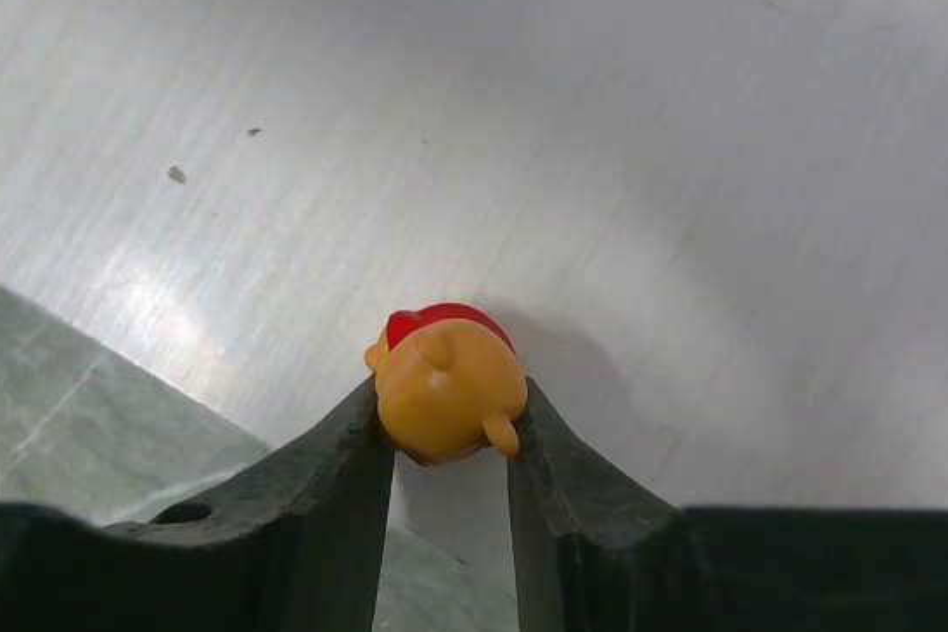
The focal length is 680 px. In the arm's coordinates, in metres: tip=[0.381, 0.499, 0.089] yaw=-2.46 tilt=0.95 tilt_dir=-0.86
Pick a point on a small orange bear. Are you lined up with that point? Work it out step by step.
Small orange bear: at (450, 378)
Where the gripper would land if lowered vertically: (449, 390)
Gap right in the picture ~ 0.003 m
Gap up in the picture ~ 0.004 m
Picture right, in the arm's axes = (cos(yaw), sin(yaw)) = (cos(-2.46), sin(-2.46)) = (-0.777, -0.630)
Picture up, in the arm's axes = (-sin(yaw), cos(yaw)) = (0.630, -0.777)
Move = gap right * picture right + gap up * picture up = 0.003 * (-0.777, -0.630) + 0.004 * (0.630, -0.777) = (0.000, -0.005) m
New position = tip + move = (0.381, 0.499) + (0.000, -0.005) = (0.381, 0.494) m
Length of the move = sqrt(0.000**2 + (-0.005)**2) = 0.005 m
Lined up (within 0.02 m)? 0.005 < 0.02, so yes
